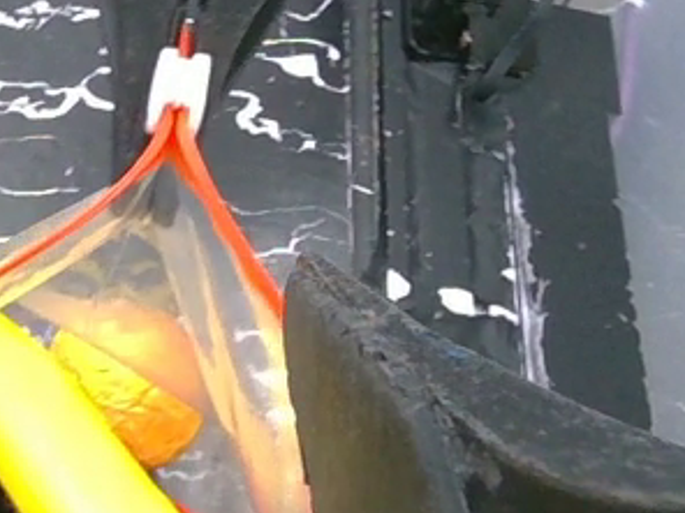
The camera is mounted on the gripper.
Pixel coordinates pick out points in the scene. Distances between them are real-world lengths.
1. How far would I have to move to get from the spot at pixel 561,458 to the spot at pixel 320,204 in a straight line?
16.0 inches
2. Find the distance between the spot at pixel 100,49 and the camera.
18.9 inches
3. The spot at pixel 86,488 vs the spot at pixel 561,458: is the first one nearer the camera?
no
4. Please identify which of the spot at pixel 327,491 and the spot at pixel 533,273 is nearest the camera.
the spot at pixel 327,491
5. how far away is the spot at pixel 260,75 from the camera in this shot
19.8 inches
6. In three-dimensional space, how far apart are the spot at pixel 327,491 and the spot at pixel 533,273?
15.4 inches
